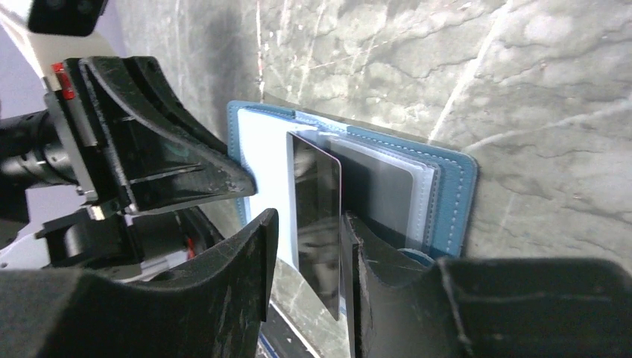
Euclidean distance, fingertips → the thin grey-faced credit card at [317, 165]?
2.5 centimetres
